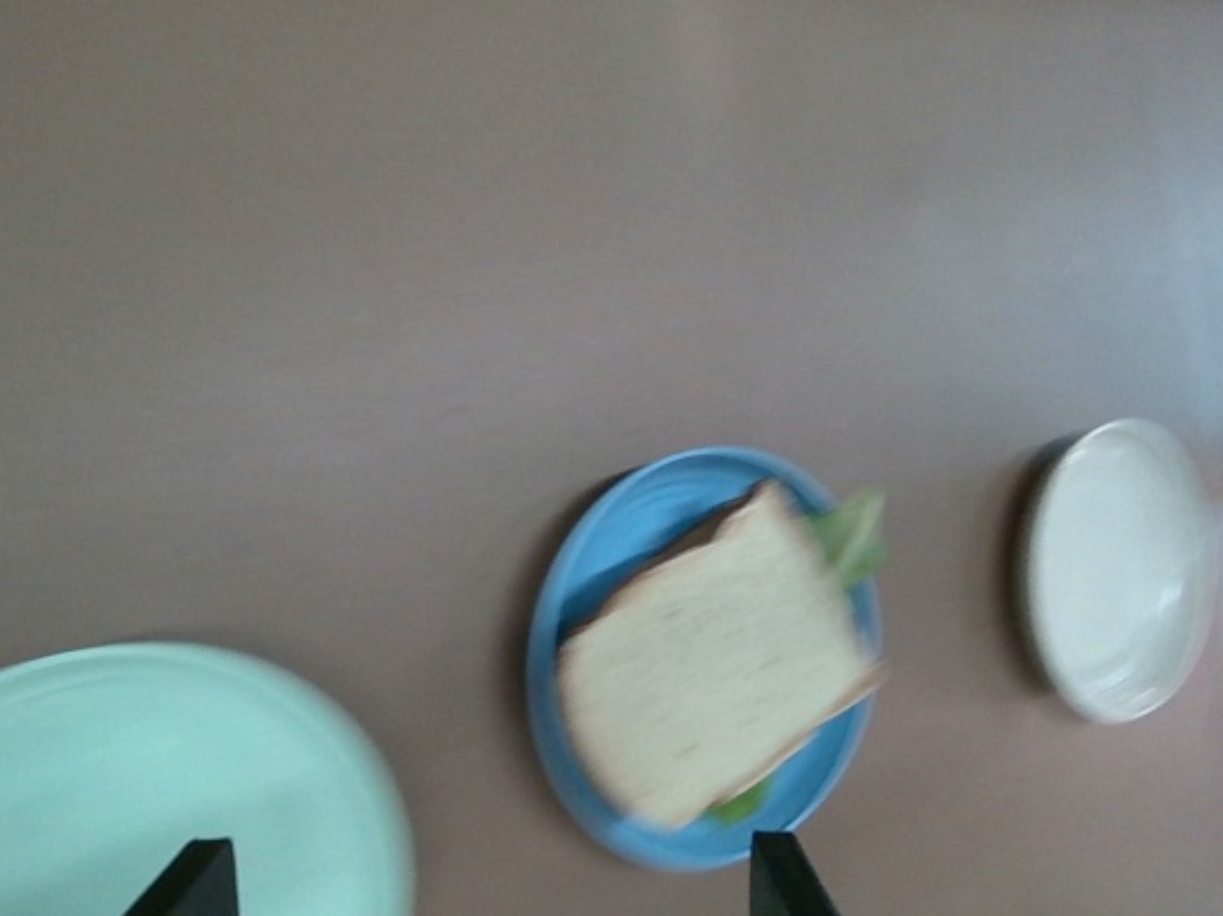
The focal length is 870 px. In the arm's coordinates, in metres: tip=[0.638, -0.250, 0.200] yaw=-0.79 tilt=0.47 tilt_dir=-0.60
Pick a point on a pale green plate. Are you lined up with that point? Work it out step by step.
Pale green plate: at (5, 818)
Spot straight below the gripper: (311, 693)
Gap right in the image: about -0.102 m
Gap up in the image: about -0.035 m
Image right, in the arm's axes = (cos(yaw), sin(yaw)) = (cos(-0.79), sin(-0.79)) = (0.704, -0.710)
Image up, in the arm's axes = (-sin(yaw), cos(yaw)) = (0.710, 0.704)
Move = gap right * image right + gap up * image up = -0.102 * (0.704, -0.710) + (-0.035) * (0.710, 0.704) = (-0.097, 0.048) m
Goal = tip + move = (0.638, -0.250) + (-0.097, 0.048) = (0.541, -0.202) m
Distance to move = sqrt((-0.097)^2 + 0.048^2) = 0.108 m
Lined up (within 0.02 m)? 0.108 >= 0.02, so no
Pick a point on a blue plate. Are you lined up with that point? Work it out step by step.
Blue plate: at (648, 507)
Spot straight below the gripper: (311, 693)
Gap right in the image: about 0.162 m
Gap up in the image: about 0.069 m
Image right, in the arm's axes = (cos(yaw), sin(yaw)) = (cos(-0.79), sin(-0.79)) = (0.704, -0.710)
Image up, in the arm's axes = (-sin(yaw), cos(yaw)) = (0.710, 0.704)
Move = gap right * image right + gap up * image up = 0.162 * (0.704, -0.710) + 0.069 * (0.710, 0.704) = (0.163, -0.066) m
Goal = tip + move = (0.638, -0.250) + (0.163, -0.066) = (0.801, -0.316) m
Distance to move = sqrt(0.163^2 + (-0.066)^2) = 0.176 m
Lined up (within 0.02 m)? 0.176 >= 0.02, so no
